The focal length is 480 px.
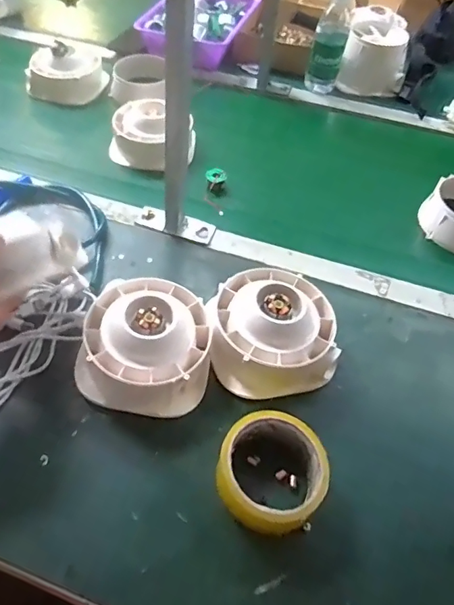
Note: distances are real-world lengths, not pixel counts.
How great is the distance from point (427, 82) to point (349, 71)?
16.3 cm

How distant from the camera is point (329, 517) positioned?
0.453 m

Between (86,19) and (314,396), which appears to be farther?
(86,19)

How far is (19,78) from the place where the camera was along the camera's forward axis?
2.835ft

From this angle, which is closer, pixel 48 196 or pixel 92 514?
pixel 92 514

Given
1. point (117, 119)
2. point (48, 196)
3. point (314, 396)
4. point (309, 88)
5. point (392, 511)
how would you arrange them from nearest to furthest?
point (392, 511) < point (314, 396) < point (48, 196) < point (117, 119) < point (309, 88)

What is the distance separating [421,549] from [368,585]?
6.2cm

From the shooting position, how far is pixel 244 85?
0.908m

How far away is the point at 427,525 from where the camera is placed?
46.2 cm

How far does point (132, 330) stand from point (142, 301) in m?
0.030

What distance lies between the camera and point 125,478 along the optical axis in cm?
44.3

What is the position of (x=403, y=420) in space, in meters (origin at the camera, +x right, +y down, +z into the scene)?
(0.179, 0.118, 0.518)

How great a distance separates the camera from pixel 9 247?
1.383ft

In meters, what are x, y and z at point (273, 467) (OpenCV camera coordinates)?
(0.042, 0.152, 0.469)

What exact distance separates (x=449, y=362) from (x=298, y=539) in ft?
0.862

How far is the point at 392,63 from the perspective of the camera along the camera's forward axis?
870mm

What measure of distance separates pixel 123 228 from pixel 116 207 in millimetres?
44

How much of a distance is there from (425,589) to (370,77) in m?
0.822

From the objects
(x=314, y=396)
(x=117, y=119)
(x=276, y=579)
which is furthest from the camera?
(x=117, y=119)

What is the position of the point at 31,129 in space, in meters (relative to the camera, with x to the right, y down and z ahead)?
(-0.344, -0.304, 0.791)

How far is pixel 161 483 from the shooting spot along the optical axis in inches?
17.59

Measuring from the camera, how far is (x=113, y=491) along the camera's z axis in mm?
437

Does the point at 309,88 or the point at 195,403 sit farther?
the point at 309,88
